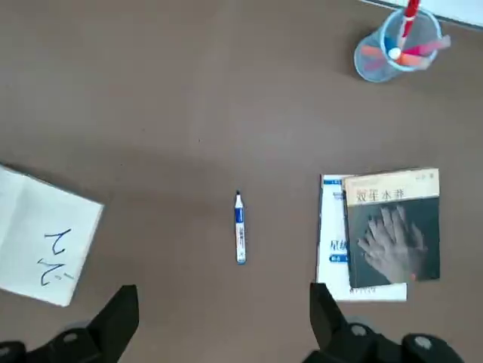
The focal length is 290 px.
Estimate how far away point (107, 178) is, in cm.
53.0
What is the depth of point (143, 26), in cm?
50.5
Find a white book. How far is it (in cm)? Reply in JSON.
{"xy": [331, 249], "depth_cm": 54.4}
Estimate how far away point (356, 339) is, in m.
0.09
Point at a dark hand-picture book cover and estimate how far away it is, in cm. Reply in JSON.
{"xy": [392, 229], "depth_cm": 52.5}
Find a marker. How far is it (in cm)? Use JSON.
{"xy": [239, 228], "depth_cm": 53.7}
